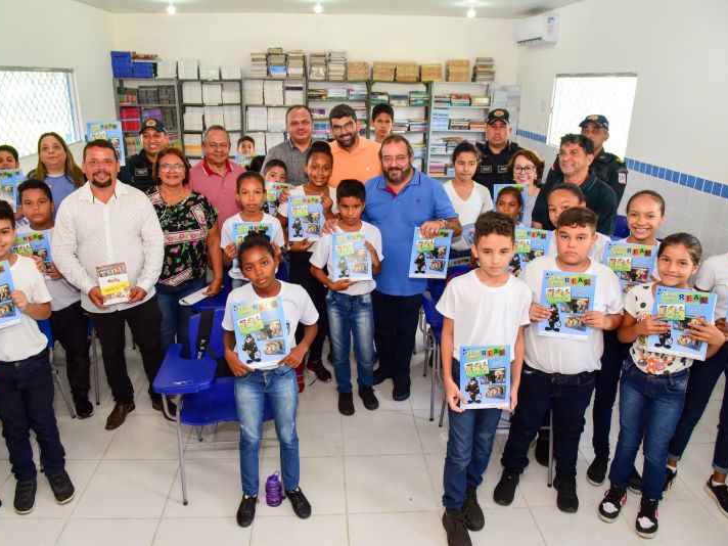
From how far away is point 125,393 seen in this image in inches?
133

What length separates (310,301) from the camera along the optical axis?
2.61 metres

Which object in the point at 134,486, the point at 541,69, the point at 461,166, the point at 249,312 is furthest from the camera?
the point at 541,69

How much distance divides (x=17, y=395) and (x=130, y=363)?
1.55 metres

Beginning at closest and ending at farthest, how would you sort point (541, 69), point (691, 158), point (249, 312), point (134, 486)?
1. point (249, 312)
2. point (134, 486)
3. point (691, 158)
4. point (541, 69)

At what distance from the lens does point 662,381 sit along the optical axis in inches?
95.0

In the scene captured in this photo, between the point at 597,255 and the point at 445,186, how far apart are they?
4.30 feet

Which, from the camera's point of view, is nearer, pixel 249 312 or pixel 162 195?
pixel 249 312

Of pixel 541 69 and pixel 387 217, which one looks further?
pixel 541 69

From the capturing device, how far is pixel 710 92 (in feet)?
14.2

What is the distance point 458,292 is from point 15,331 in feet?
6.85

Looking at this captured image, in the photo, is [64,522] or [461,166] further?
[461,166]

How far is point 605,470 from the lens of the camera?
2.96 m

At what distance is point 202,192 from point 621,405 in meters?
2.89

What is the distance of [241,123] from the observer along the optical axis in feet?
28.0

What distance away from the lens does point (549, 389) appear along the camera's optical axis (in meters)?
2.55

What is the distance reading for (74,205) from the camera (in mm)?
2845

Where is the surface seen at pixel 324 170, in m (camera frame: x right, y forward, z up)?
(-0.26, 3.42, 0.67)

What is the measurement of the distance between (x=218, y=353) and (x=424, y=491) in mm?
1342

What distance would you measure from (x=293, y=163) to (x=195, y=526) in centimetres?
256

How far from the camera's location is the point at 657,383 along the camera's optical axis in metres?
2.42

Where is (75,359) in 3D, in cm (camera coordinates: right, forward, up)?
(-186, 335, -56)

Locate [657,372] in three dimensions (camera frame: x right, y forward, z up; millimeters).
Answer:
(1316, 2407, -447)
